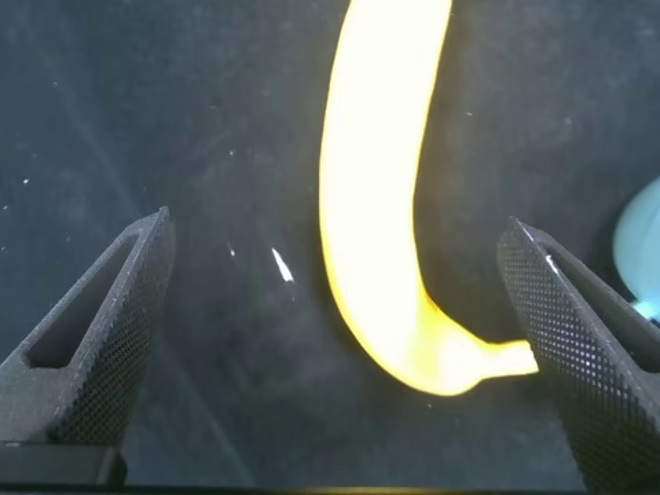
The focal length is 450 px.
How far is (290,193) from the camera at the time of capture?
180 millimetres

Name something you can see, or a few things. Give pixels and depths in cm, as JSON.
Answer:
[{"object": "banana", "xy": [381, 206], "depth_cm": 15.6}]

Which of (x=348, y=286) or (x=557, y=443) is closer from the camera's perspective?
(x=348, y=286)

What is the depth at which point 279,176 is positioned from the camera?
0.582ft

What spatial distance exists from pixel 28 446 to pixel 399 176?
4.95 inches

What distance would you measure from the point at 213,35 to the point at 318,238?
8.7cm

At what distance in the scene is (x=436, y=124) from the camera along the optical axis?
176 millimetres

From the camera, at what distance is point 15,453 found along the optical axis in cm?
5.9

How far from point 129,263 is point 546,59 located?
0.535 feet

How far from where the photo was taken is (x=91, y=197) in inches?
6.82

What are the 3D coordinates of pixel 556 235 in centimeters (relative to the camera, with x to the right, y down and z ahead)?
(9.5, -0.5, 19.4)

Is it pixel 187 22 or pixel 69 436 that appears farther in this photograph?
pixel 187 22

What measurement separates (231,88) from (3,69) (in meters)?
0.08

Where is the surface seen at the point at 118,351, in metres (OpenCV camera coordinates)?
(-0.043, 0.021, 0.088)

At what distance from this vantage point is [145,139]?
16.8 cm

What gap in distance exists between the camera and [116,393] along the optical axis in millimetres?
86

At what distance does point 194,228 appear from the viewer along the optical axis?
18.1 cm

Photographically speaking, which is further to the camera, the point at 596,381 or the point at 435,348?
the point at 435,348
